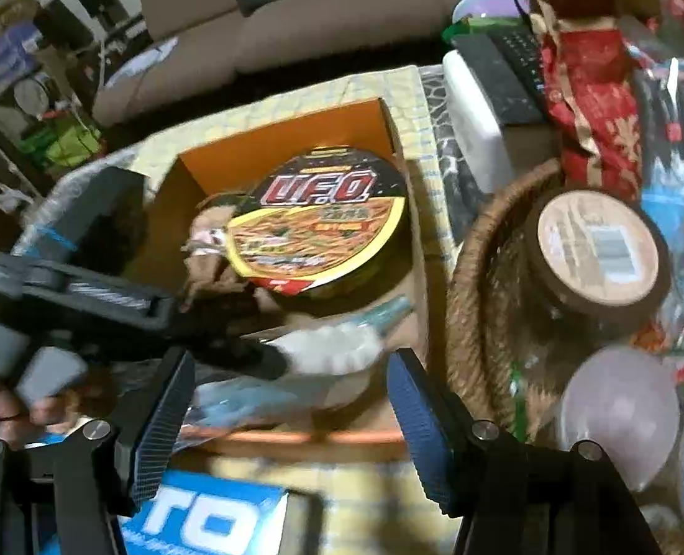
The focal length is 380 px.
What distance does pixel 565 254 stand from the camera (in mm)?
184

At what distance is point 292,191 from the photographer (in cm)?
36.1

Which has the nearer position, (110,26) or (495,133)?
(495,133)

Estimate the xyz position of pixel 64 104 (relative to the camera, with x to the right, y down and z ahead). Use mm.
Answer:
(-1271, -808, 1313)

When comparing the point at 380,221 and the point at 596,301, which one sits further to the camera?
the point at 380,221

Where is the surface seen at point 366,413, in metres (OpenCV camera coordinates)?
(0.020, 0.100, 0.273)

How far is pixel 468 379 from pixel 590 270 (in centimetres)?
8.9

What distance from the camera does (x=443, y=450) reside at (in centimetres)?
7.5

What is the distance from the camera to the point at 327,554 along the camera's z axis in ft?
0.706

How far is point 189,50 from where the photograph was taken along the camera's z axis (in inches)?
41.51

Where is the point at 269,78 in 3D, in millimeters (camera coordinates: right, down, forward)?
(-199, -588, 1013)

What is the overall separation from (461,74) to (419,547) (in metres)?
0.406

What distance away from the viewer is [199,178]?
41.8 cm

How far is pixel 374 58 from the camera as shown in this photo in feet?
3.078

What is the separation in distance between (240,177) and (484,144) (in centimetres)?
26.6

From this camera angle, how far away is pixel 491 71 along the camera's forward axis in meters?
0.303

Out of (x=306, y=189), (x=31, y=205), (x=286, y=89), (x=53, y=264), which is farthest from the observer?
(x=31, y=205)

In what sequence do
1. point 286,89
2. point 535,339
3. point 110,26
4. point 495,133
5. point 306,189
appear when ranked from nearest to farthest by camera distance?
point 535,339
point 495,133
point 306,189
point 286,89
point 110,26

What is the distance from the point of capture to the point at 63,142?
1.272 metres

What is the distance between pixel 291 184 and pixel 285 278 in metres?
0.113

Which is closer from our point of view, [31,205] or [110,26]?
[31,205]

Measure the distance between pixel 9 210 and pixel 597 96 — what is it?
5.976 feet

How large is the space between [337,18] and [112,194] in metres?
0.971
